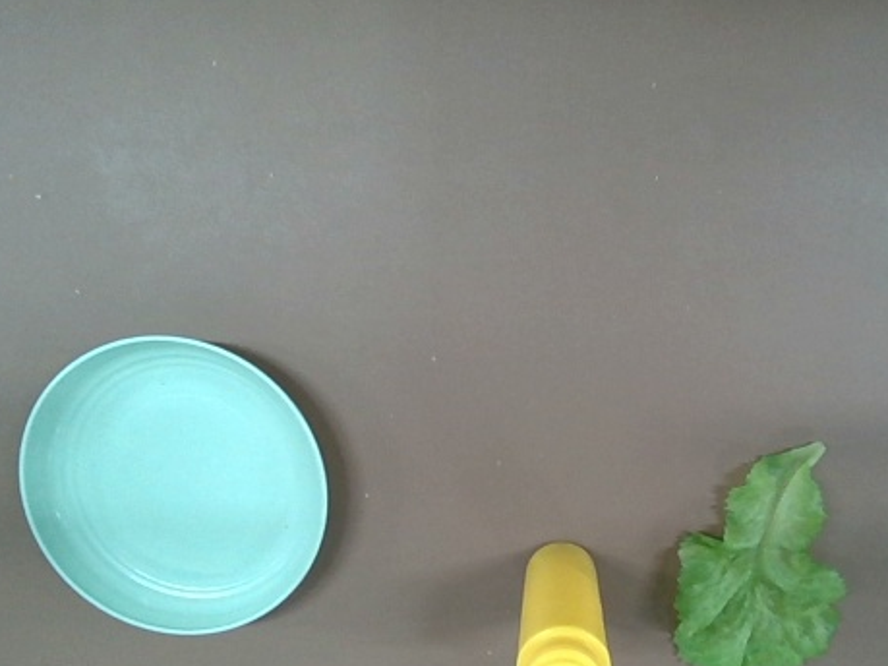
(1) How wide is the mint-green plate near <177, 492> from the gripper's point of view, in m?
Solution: roughly 0.198 m
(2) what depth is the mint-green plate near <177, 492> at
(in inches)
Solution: That's 19.6 in.
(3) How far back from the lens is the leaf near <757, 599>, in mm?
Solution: Estimated at 500 mm.
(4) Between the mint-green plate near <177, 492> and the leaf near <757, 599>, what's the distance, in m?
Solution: They're about 0.394 m apart.
